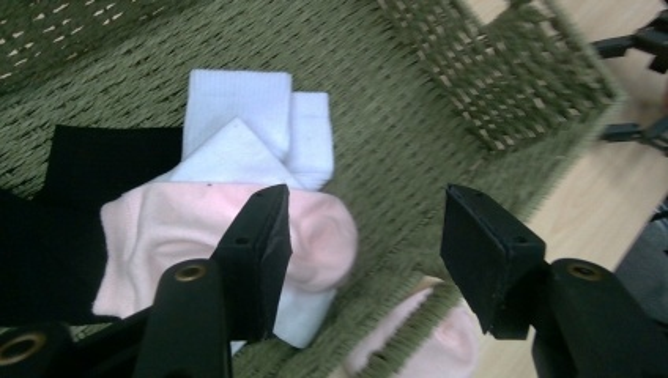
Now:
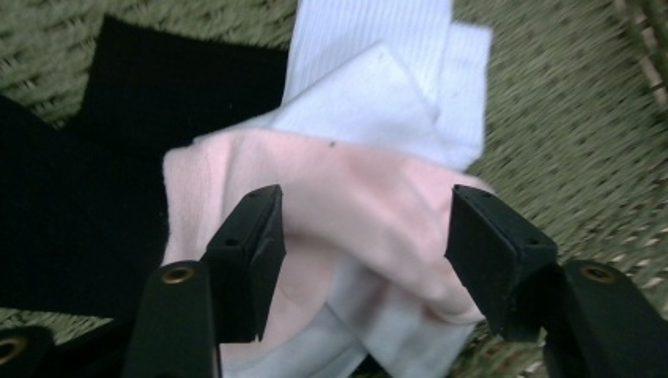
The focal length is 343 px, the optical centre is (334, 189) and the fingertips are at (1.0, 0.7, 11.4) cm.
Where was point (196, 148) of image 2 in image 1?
[121, 200]
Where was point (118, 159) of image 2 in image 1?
[70, 214]
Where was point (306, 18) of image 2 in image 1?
[194, 105]
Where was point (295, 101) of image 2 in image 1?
[184, 161]
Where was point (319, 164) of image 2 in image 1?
[201, 198]
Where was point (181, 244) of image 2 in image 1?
[115, 261]
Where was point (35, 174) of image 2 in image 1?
[15, 231]
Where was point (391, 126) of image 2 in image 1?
[248, 168]
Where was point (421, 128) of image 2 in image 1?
[271, 166]
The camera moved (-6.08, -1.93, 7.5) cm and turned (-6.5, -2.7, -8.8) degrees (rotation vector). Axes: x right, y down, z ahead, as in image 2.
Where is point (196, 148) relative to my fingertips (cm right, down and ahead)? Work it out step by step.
Match in image 1: (121, 200)
Lens distortion: small
With the camera's turn undone = (121, 200) rotated by (6.5, 2.7, 8.8) degrees = (145, 130)
Parallax in x = 145 - 196 = -51 px
Pixels from centre = 145 - 334 = -189 px
Depth = (focal length * move right - pixels from centre * move ahead) / parallax = (343 * (-6.08) - (-189) * 7.5) / (-51) = (-2085.44 - (-1417.5)) / (-51) = -667.94 / (-51) = 13.1 cm
Right of the camera = (x - centre x) * depth / focal length = (196 - 334) * 13.1 / 343 = -5.3 cm
Down from the camera = (y - centre y) * depth / focal length = (148 - 189) * 13.1 / 343 = -1.6 cm
Offset = (right, down, depth) - fingertips = (-5.3, -1.6, 13.1) - (1.0, 0.7, 11.4) = (-6.3, -2.3, 1.7) cm
Would the fingertips close on that exact spot? no
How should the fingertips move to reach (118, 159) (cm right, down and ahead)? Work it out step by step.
Match in image 1: (70, 214)
Lens distortion: small, but the point shifts too little to triangulate reliably
Estimated depth ~ 12.1 cm
Right of the camera = (x - centre x) * depth / focal length = (118 - 334) * 12.1 / 343 = -7.6 cm
Down from the camera = (y - centre y) * depth / focal length = (159 - 189) * 12.1 / 343 = -1.1 cm
Offset = (right, down, depth) - fingertips = (-7.6, -1.1, 12.1) - (1.0, 0.7, 11.4) = (-8.6, -1.8, 0.7) cm
Would the fingertips close on that exact spot? no
